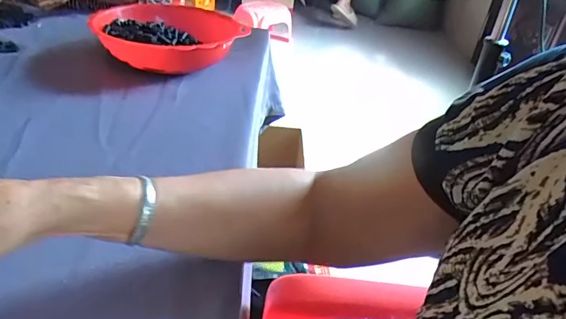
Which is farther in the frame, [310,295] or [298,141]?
[298,141]

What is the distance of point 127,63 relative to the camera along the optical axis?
2.175 ft

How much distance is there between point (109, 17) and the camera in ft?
2.387

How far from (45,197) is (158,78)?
0.448 m

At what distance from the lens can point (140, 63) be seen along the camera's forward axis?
0.651m

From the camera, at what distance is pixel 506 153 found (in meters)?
0.231

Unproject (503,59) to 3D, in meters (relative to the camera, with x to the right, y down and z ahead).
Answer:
(0.550, -0.251, 1.051)

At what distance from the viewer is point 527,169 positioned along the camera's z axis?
21.8 centimetres

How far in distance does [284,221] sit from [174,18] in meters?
0.595

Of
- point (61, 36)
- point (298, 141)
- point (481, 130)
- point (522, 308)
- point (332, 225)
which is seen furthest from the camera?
point (298, 141)

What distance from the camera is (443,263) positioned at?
25.9 centimetres

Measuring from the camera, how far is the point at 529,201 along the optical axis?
0.217 metres

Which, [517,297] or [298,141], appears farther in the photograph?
[298,141]

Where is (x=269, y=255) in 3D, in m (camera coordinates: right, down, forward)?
(-0.012, 0.082, 0.366)

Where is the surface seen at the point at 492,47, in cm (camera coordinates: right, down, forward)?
(52.3, -27.9, 105.0)

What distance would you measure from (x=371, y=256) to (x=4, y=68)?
2.076 ft

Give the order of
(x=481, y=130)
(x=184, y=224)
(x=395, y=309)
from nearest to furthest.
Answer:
1. (x=481, y=130)
2. (x=184, y=224)
3. (x=395, y=309)

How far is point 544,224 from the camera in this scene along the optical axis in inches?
8.17

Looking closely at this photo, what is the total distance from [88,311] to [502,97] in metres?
0.329

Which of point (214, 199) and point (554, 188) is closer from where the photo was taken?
point (554, 188)

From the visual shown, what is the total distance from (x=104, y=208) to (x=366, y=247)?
0.214 meters

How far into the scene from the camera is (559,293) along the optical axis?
0.184 m

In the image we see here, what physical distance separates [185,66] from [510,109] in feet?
1.728
